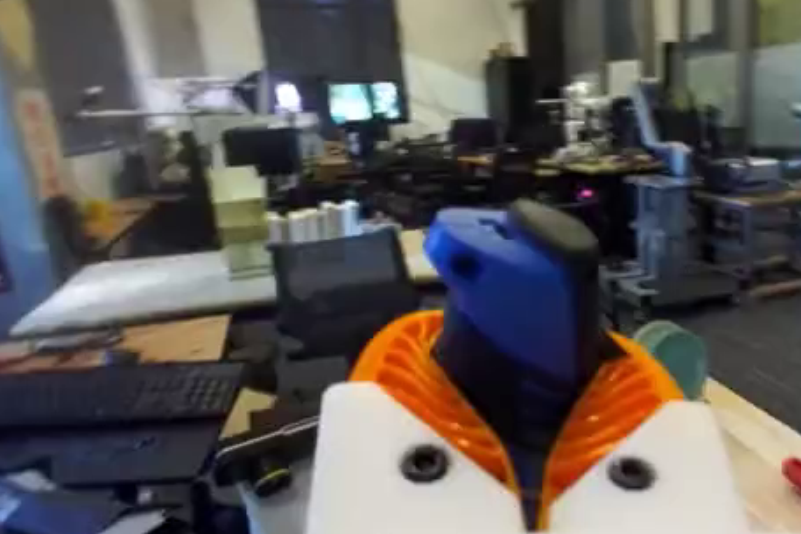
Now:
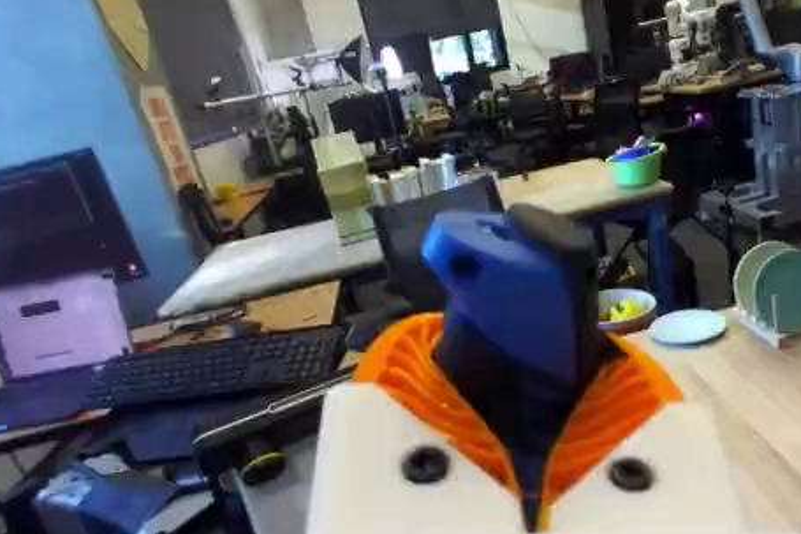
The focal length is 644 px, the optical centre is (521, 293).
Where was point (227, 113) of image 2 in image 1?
[102, 126]
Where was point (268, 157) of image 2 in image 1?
[144, 177]
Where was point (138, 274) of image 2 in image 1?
[1, 287]
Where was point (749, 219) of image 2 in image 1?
[631, 295]
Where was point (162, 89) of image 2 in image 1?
[41, 93]
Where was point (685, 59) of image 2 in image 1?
[580, 140]
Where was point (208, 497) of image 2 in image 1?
[157, 517]
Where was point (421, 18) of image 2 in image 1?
[324, 61]
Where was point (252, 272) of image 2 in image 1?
[129, 296]
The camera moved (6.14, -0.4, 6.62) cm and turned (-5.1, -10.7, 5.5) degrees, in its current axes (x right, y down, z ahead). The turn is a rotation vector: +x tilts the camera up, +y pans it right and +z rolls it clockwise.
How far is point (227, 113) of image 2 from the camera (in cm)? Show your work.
Same point in image 1: (102, 126)
Lens distortion: small
Corrected for the turn = (102, 126) rotated by (5.1, 10.7, -5.5) degrees = (234, 116)
Disparity in x = 234 − 227 = 7 px, too small to triangulate
Depth by eye ≈ 531.2 cm
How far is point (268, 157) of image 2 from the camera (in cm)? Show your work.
Same point in image 1: (144, 177)
Lens distortion: small
Corrected for the turn = (144, 177) rotated by (5.1, 10.7, -5.5) degrees = (275, 158)
Disparity in x = 275 − 268 = 7 px, too small to triangulate
Depth by eye ≈ 547.8 cm
